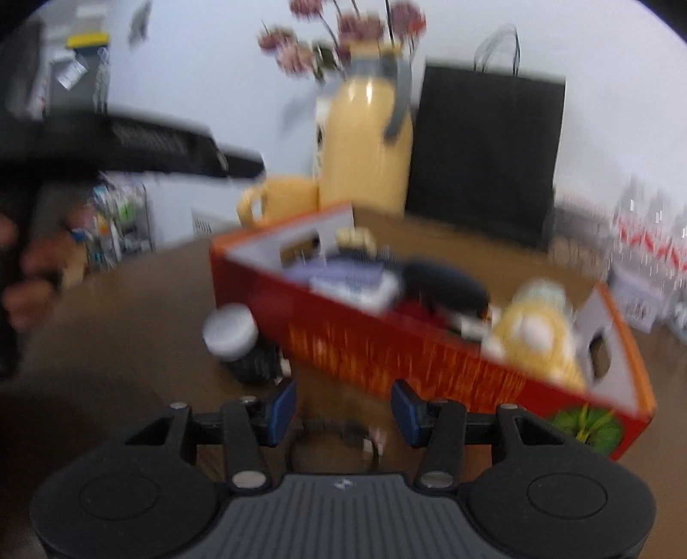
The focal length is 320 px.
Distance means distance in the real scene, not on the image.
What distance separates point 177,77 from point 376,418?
151.1 centimetres

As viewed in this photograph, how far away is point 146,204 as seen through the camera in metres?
1.46

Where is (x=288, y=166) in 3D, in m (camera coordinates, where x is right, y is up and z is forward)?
(-0.157, 0.404, 0.826)

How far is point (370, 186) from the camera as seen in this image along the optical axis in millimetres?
437

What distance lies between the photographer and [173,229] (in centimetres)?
136.7

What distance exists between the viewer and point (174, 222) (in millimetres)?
1341

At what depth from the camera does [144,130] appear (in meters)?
0.09

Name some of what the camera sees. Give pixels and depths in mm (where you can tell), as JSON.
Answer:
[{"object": "dark pouch", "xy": [442, 284], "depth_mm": 227}, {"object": "small cable connector", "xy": [369, 443]}]

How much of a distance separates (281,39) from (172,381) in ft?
2.24

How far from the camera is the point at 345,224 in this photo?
39.8 centimetres

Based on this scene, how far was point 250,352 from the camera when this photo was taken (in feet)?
0.71

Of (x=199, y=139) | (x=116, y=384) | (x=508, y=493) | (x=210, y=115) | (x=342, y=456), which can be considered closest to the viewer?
(x=508, y=493)

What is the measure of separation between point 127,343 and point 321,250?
0.23 meters

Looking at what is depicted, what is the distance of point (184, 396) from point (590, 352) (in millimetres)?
341

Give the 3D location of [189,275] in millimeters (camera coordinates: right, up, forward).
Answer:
(-186, 41, 350)

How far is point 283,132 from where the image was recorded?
0.79 m

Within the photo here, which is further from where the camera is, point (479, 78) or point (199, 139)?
point (479, 78)

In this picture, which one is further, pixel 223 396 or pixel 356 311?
pixel 223 396
